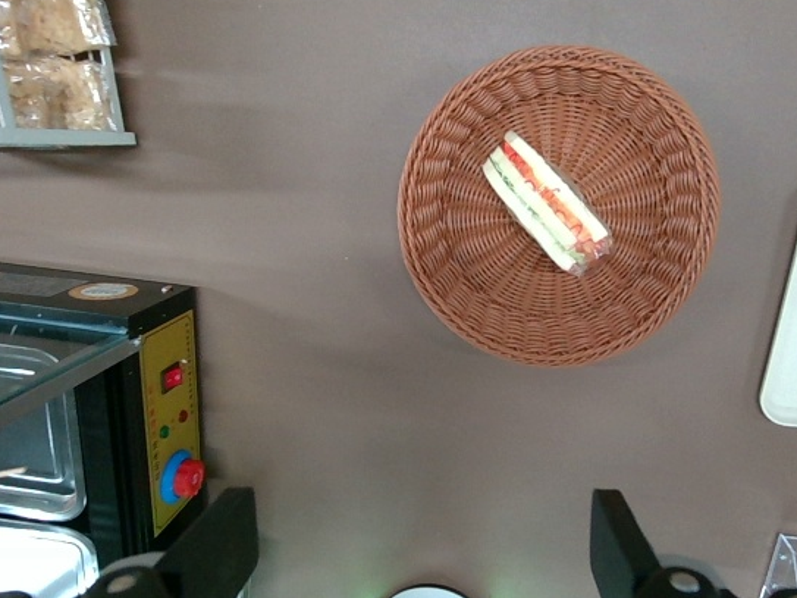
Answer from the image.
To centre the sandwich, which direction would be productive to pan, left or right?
right
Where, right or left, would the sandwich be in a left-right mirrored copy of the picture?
left
